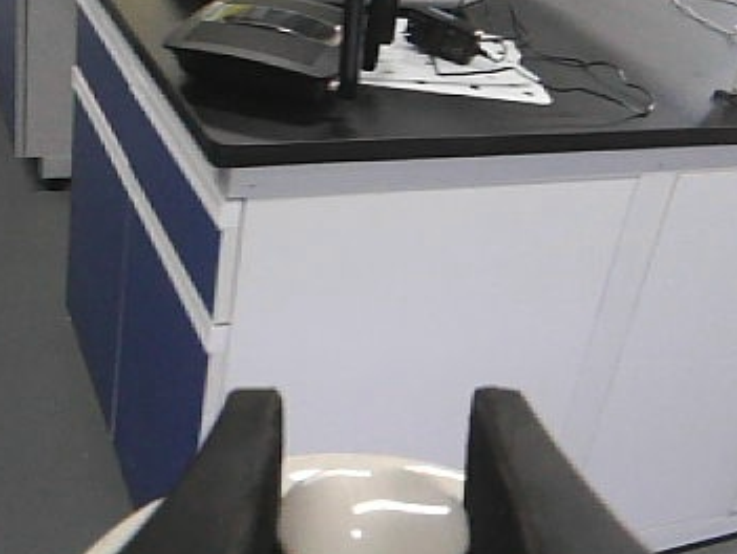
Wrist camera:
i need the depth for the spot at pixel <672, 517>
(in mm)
About 1672 mm from the camera.
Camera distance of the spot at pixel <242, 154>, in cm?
The spot at pixel <242, 154> sits about 100 cm away.
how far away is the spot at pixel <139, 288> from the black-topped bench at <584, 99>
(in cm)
About 63 cm.
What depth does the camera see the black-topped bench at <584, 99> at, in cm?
125 cm from the camera.
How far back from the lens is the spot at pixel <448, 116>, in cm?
Around 113 cm.
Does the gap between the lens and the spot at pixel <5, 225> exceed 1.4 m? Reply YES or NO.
YES
